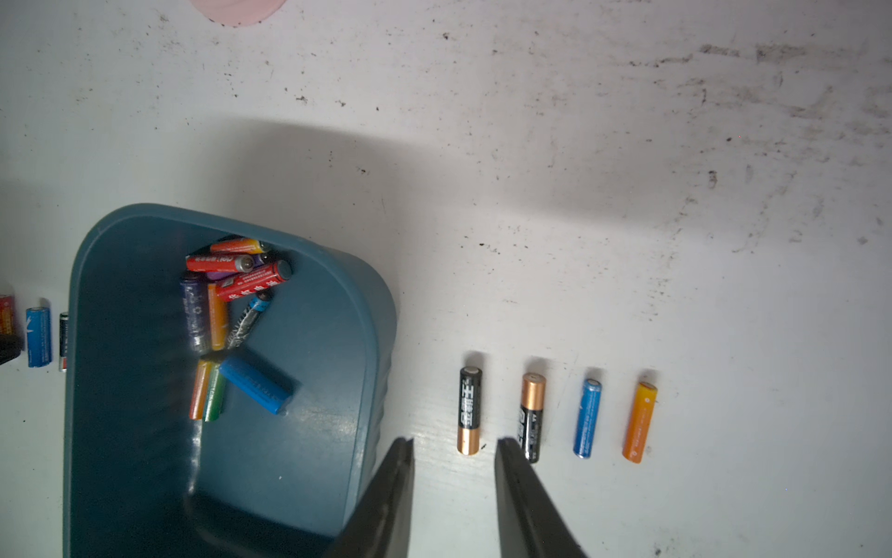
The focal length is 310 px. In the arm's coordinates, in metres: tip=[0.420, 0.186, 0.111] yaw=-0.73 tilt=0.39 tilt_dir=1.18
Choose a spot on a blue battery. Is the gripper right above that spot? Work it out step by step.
Blue battery: pixel (590, 401)
Going straight down, the gripper lands at: (470, 348)
Offset right in the picture ≈ 0.070 m
Offset up in the picture ≈ -0.024 m
Picture right, in the arm's axes = (cos(yaw), sin(yaw)) = (cos(-0.73), sin(-0.73)) = (0.745, -0.667)
Picture up, in the arm's axes = (-sin(yaw), cos(yaw)) = (0.667, 0.745)
Move = offset right · picture right + offset up · picture up = 0.070 · (0.745, -0.667) + (-0.024) · (0.667, 0.745) = (0.036, -0.065) m
Goal = tip + move = (0.420, 0.186) + (0.036, -0.065) = (0.456, 0.121) m
Length of the move = √(0.036² + (-0.065)²) = 0.074 m
Lined up (within 0.02 m)? 0.074 ≥ 0.02, so no
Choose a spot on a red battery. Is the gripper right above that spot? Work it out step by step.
Red battery: pixel (239, 285)
Going straight down, the gripper lands at: (470, 348)
Offset right in the picture ≈ -0.148 m
Offset up in the picture ≈ 0.035 m
Picture right, in the arm's axes = (cos(yaw), sin(yaw)) = (cos(-0.73), sin(-0.73)) = (0.745, -0.667)
Picture up, in the arm's axes = (-sin(yaw), cos(yaw)) = (0.667, 0.745)
Move = offset right · picture right + offset up · picture up = -0.148 · (0.745, -0.667) + 0.035 · (0.667, 0.745) = (-0.087, 0.125) m
Goal = tip + move = (0.420, 0.186) + (-0.087, 0.125) = (0.333, 0.311) m
Length of the move = √((-0.087)² + 0.125²) = 0.152 m
Lined up (within 0.02 m)? 0.152 ≥ 0.02, so no
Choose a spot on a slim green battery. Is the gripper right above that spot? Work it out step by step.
Slim green battery: pixel (218, 382)
Going straight down, the gripper lands at: (470, 348)
Offset right in the picture ≈ -0.177 m
Offset up in the picture ≈ -0.031 m
Picture right, in the arm's axes = (cos(yaw), sin(yaw)) = (cos(-0.73), sin(-0.73)) = (0.745, -0.667)
Picture up, in the arm's axes = (-sin(yaw), cos(yaw)) = (0.667, 0.745)
Move = offset right · picture right + offset up · picture up = -0.177 · (0.745, -0.667) + (-0.031) · (0.667, 0.745) = (-0.153, 0.095) m
Goal = tip + move = (0.420, 0.186) + (-0.153, 0.095) = (0.267, 0.281) m
Length of the move = √((-0.153)² + 0.095²) = 0.180 m
Lined up (within 0.02 m)? 0.180 ≥ 0.02, so no
